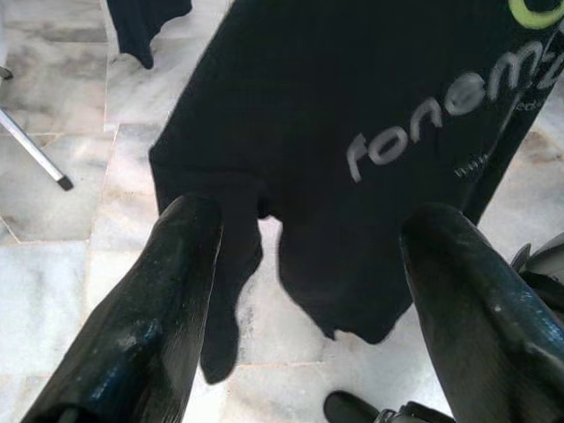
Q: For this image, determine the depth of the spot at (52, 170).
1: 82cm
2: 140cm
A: 1
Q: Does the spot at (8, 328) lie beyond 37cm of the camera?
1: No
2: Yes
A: 2
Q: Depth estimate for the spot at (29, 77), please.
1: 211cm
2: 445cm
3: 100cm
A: 3
